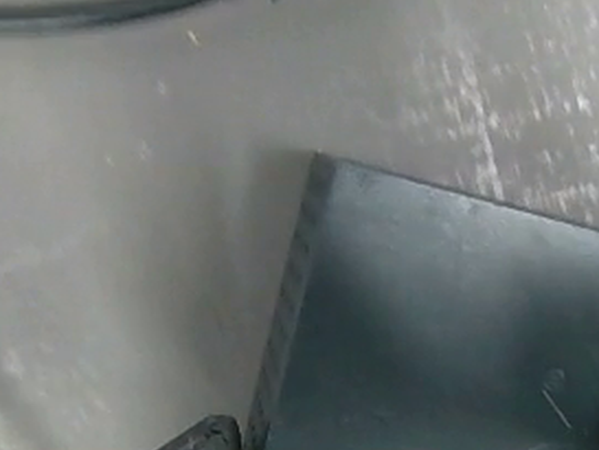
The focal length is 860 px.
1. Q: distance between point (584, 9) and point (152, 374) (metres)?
0.102m
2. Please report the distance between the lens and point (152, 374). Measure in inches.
6.2in
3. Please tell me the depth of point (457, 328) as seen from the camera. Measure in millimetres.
137mm
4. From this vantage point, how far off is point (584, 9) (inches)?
6.1in
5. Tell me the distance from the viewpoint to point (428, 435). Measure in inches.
5.4in
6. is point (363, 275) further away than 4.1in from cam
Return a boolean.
true
